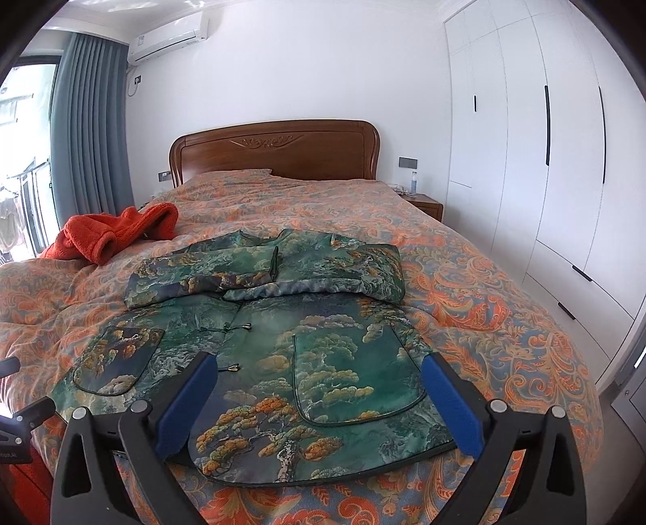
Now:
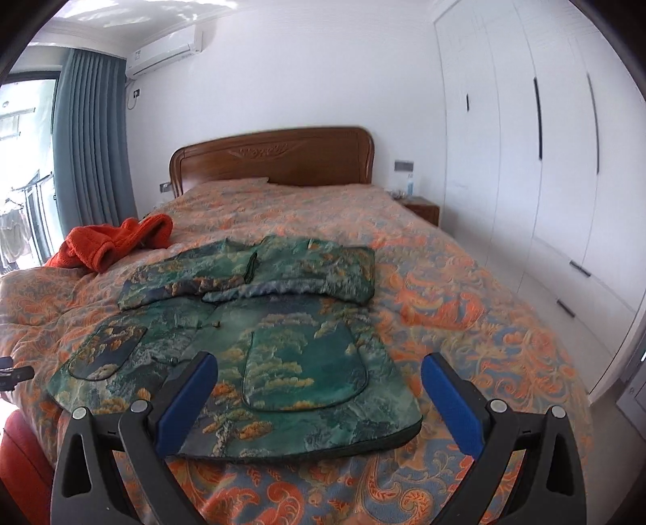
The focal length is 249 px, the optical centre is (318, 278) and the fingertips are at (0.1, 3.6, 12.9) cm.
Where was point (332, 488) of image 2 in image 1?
[404, 495]
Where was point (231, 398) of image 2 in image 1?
[286, 414]
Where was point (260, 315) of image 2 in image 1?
[296, 317]
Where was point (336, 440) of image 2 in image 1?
[413, 449]
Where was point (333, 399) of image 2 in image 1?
[397, 407]
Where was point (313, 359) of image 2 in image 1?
[367, 365]
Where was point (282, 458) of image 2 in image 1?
[359, 475]
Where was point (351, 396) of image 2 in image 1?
[415, 402]
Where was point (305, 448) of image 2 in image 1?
[382, 461]
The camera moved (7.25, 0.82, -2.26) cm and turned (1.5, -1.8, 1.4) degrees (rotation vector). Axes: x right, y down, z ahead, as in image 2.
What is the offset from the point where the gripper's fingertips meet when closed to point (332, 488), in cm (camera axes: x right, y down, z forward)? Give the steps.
In image 1: (404, 495)
Lens distortion: too large to triangulate
Depth by eye ≈ 16.1 cm
Right of the camera ≈ 1.2 cm
Down from the camera ≈ 18.5 cm
From the fingertips = (right, down, depth) - fingertips = (1.2, 18.5, 16.1) - (0.1, 3.6, 12.9) = (1.1, 14.9, 3.2) cm
Between the fingers? no
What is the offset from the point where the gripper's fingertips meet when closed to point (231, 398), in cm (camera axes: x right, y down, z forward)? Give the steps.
In image 1: (286, 414)
Lens distortion: too large to triangulate
Depth by eye ≈ 23.4 cm
Right of the camera ≈ -9.4 cm
Down from the camera ≈ 13.0 cm
From the fingertips = (right, down, depth) - fingertips = (-9.4, 13.0, 23.4) - (0.1, 3.6, 12.9) = (-9.5, 9.4, 10.5) cm
Between the fingers? no
